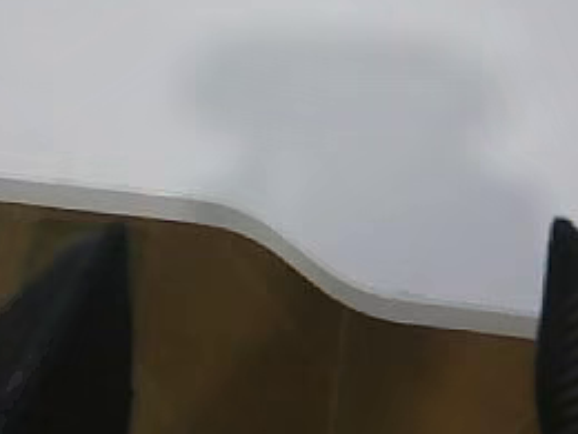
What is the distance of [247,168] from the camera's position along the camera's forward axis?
1.135ft

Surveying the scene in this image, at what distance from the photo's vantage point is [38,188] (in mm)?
349

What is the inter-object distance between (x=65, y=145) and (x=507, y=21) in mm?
154

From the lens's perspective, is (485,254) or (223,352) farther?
(223,352)

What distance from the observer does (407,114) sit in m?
0.353

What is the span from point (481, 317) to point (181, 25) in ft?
0.464

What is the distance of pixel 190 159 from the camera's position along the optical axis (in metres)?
0.348

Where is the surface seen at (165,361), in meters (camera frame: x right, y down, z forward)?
(-0.124, 0.144, 1.147)

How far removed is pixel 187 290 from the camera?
1179mm

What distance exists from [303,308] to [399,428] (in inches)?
6.16

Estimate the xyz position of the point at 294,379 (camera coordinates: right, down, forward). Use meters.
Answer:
(0.006, 0.161, 1.128)

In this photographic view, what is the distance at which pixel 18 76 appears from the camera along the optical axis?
36.4cm

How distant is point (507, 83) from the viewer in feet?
1.169

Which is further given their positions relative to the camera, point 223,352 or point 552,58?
point 223,352

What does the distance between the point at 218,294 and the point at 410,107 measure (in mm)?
838

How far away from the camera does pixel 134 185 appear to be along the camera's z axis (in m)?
0.344

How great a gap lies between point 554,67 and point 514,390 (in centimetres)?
79.8

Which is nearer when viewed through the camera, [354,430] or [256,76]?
[256,76]

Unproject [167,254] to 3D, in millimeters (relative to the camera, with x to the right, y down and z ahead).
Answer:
(-130, 39, 1199)

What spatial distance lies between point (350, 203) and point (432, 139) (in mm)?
35

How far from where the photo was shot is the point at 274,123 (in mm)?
353
